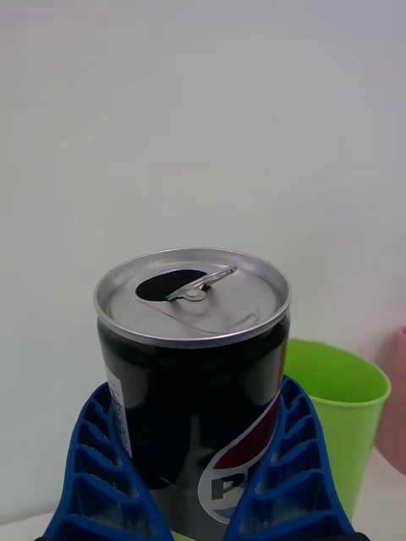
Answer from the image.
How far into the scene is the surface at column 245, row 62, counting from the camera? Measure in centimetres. 39.1
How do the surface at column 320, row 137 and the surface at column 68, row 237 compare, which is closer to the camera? surface at column 68, row 237
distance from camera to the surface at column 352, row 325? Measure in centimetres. 55.2
